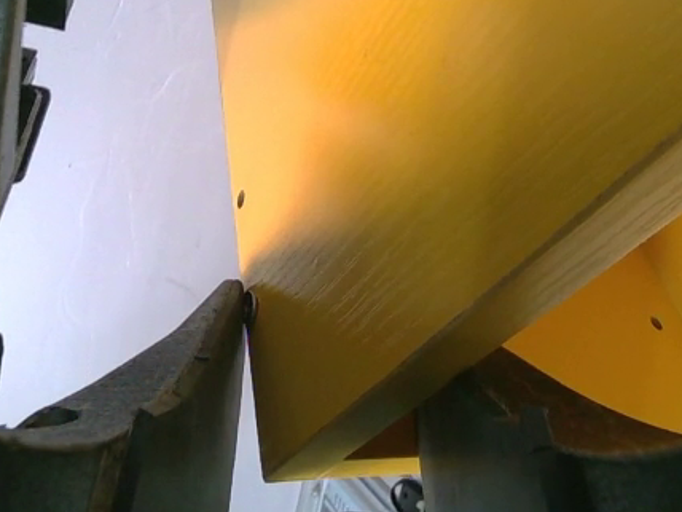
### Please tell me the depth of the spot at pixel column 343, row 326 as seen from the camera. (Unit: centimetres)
10.4 cm.

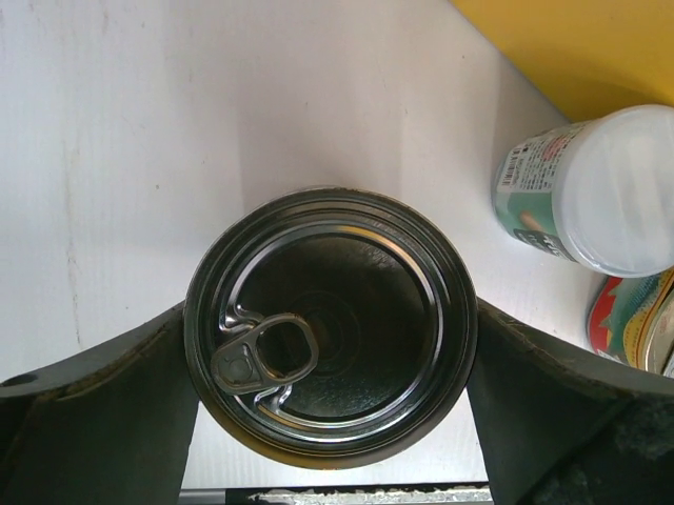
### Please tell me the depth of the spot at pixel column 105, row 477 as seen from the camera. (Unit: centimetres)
8.1 cm.

